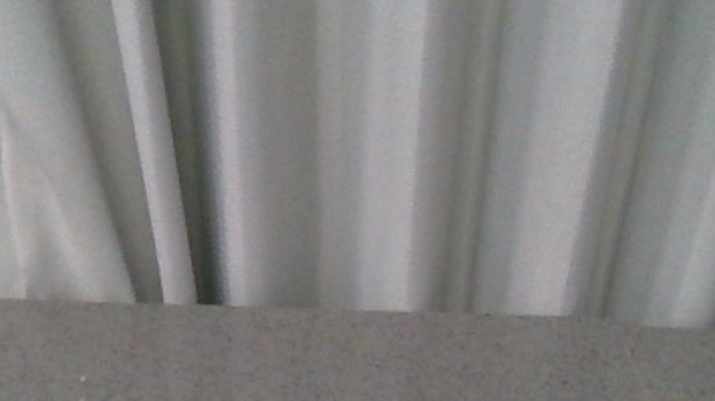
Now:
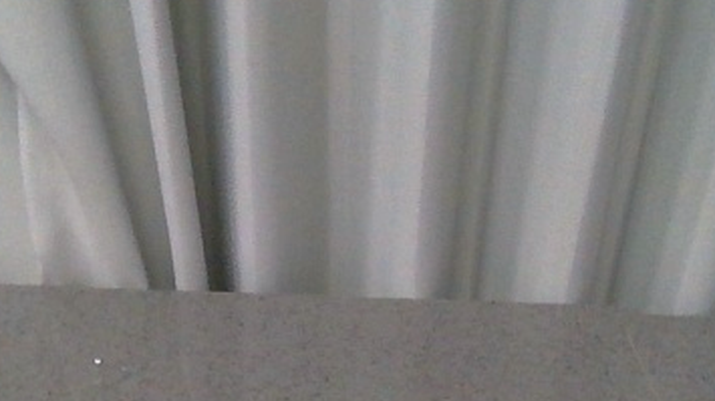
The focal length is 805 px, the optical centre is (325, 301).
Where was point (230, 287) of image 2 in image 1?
[219, 299]
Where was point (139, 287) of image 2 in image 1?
[126, 300]
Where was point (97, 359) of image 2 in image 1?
[82, 377]
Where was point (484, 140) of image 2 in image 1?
[477, 148]
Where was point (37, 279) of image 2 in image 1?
[20, 292]
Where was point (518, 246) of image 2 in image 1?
[513, 256]
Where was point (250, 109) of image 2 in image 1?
[238, 119]
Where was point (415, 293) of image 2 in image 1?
[408, 304]
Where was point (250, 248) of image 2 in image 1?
[239, 260]
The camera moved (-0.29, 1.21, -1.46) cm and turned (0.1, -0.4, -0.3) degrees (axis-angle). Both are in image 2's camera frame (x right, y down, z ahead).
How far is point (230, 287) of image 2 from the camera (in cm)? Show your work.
Same point in image 1: (219, 299)
Lens distortion: small
Without the rotation = (219, 299) rotated by (-0.1, 0.4, 0.3) degrees = (225, 300)
Disparity in y = 300 - 287 = 13 px
Pixels from centre = 300 - 301 = -1 px
Depth = (focal length × move down - pixels from centre × move ahead) / disparity = (805 × 1.21 - (-1) × (-1.46)) / 13 = (974.05 - 1.46) / 13 = 972.59 / 13 = 74.8 cm
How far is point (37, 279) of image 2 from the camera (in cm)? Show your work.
Same point in image 1: (20, 292)
Lens distortion: small
Without the rotation = (20, 292) rotated by (-0.1, 0.4, 0.3) degrees = (26, 292)
Disparity in y = 292 - 279 = 13 px
Pixels from centre = 292 - 301 = -9 px
Depth = (focal length × move down - pixels from centre × move ahead) / disparity = (805 × 1.21 - (-9) × (-1.46)) / 13 = (974.05 - 13.14) / 13 = 960.91 / 13 = 73.9 cm
